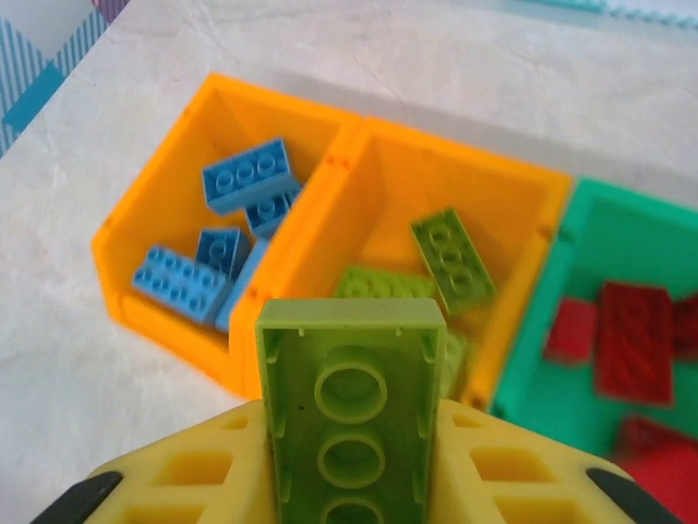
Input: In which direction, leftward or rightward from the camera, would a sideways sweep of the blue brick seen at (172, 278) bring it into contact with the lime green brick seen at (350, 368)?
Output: rightward
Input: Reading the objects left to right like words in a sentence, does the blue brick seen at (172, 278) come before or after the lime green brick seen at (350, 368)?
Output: before
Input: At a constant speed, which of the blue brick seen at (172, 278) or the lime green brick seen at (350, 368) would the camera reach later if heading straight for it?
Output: the blue brick
